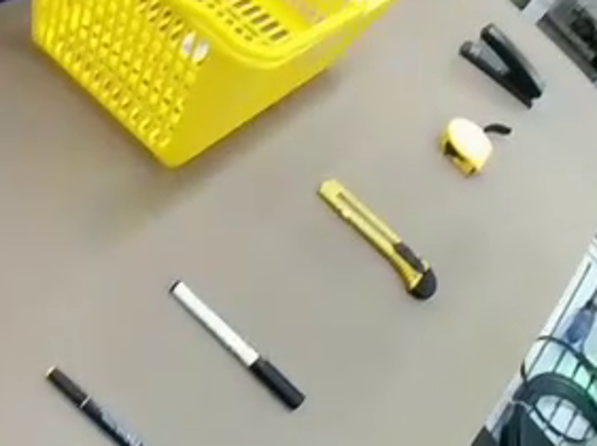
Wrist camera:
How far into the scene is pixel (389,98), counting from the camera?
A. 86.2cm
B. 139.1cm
A.
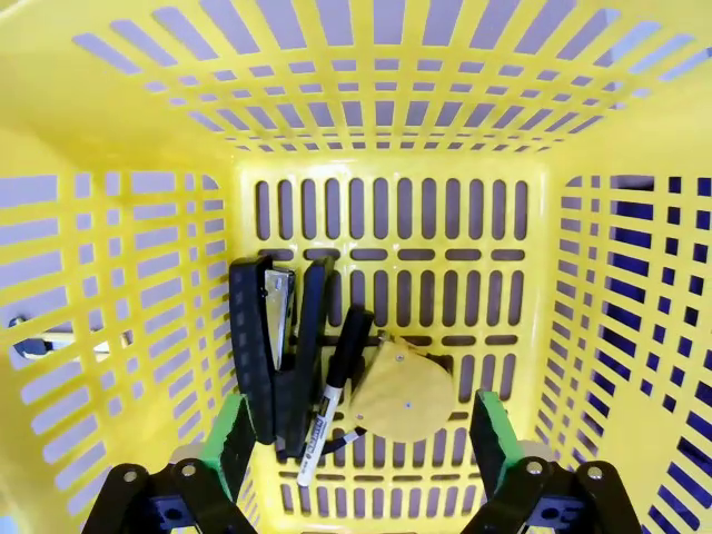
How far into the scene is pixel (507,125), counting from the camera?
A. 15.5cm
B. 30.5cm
A.
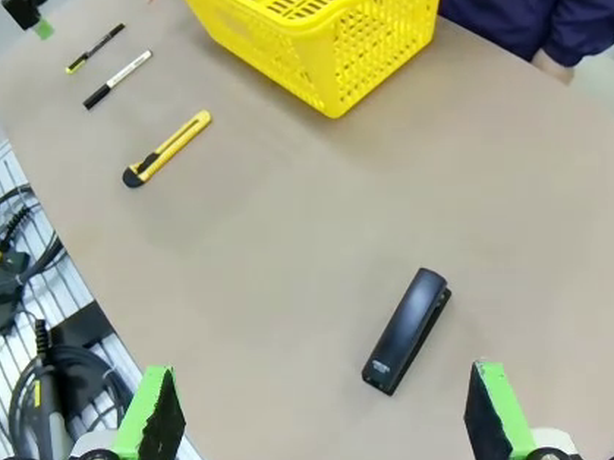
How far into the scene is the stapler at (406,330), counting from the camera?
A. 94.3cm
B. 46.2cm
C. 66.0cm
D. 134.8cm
B.
